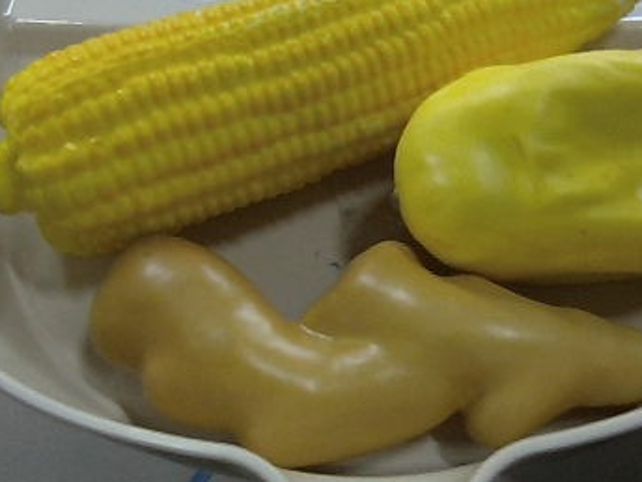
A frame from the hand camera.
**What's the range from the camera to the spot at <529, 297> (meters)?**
approx. 0.204 meters

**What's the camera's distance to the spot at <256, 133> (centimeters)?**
approx. 20.8 centimeters

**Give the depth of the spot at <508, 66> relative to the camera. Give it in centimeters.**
approx. 21.9 centimeters

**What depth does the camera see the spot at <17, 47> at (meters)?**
approx. 0.239 meters

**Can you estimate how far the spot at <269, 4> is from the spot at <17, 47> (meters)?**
approx. 0.075 meters

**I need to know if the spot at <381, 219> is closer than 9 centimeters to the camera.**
no

